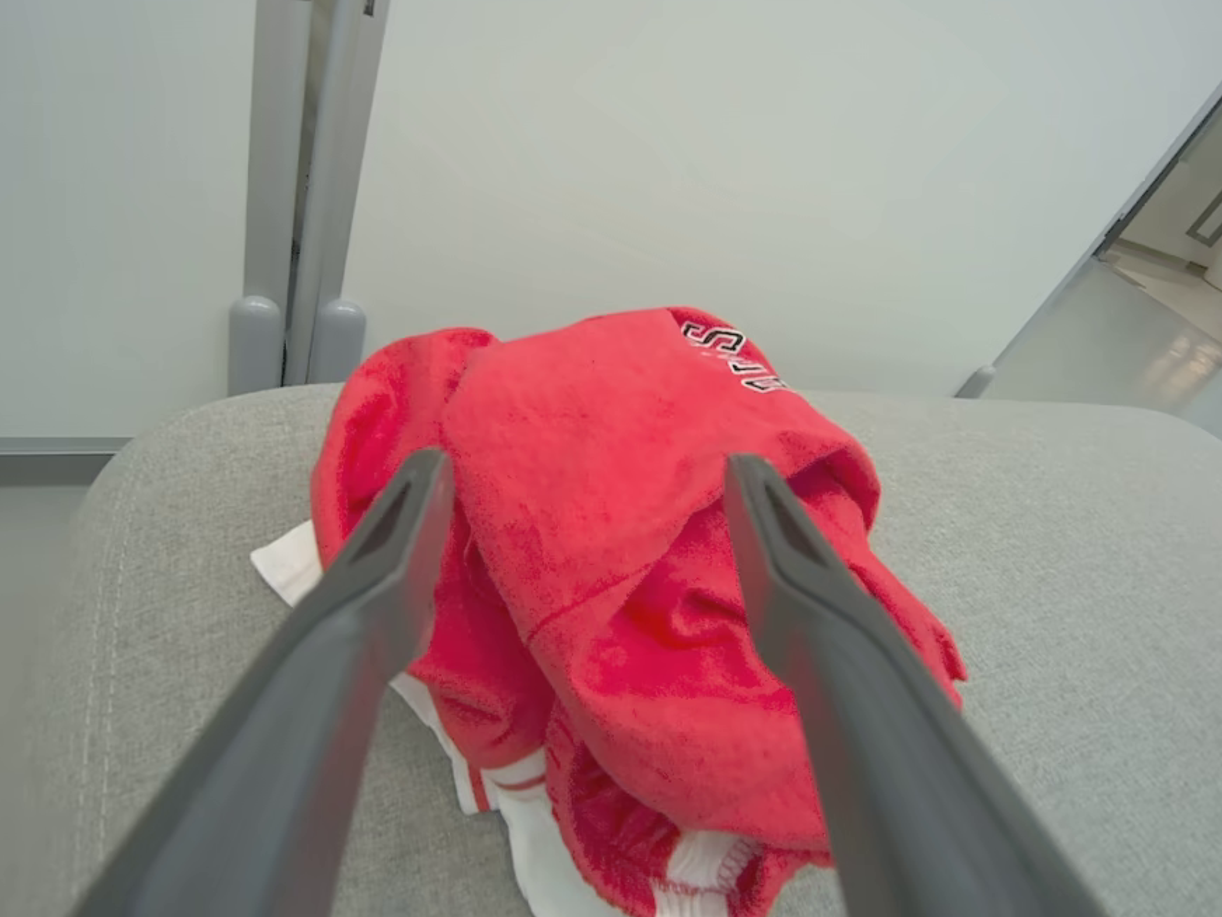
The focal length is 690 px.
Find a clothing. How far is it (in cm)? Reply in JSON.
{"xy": [590, 663], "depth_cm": 15.2}
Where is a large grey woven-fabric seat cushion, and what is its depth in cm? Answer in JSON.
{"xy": [1212, 708], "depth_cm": 34.9}
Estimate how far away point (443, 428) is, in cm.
19.1
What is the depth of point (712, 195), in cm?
67.1
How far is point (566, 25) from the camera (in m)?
0.523
